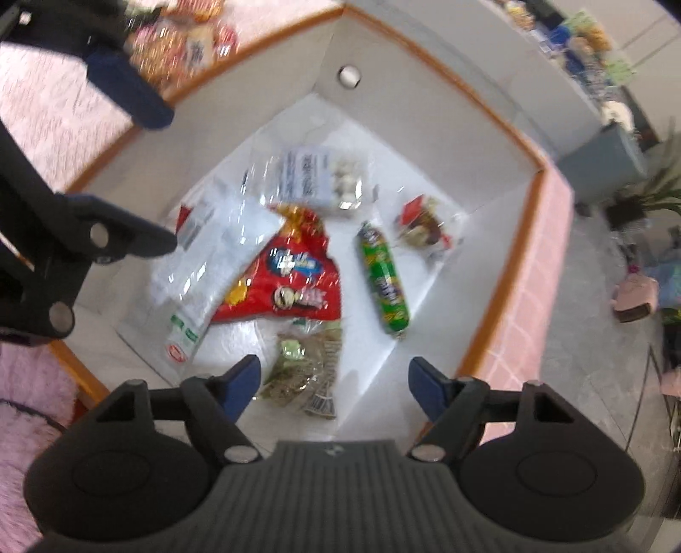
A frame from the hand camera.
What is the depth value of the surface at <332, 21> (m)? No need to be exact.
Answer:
roughly 0.19 m
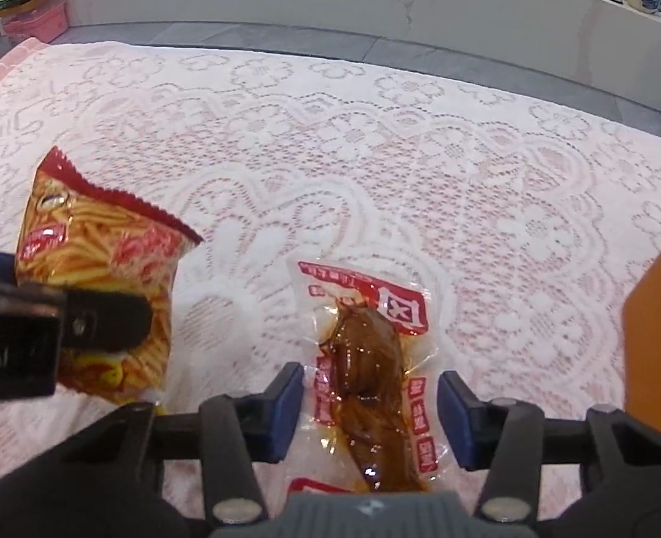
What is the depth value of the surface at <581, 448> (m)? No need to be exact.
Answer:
roughly 0.07 m
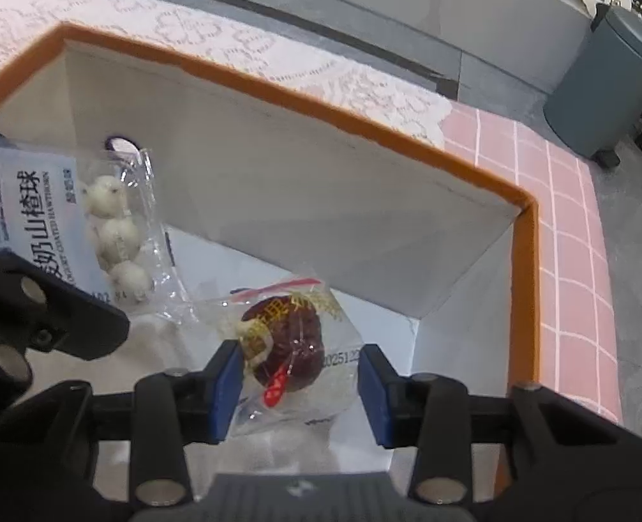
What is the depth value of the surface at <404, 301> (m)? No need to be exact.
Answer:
roughly 0.25 m
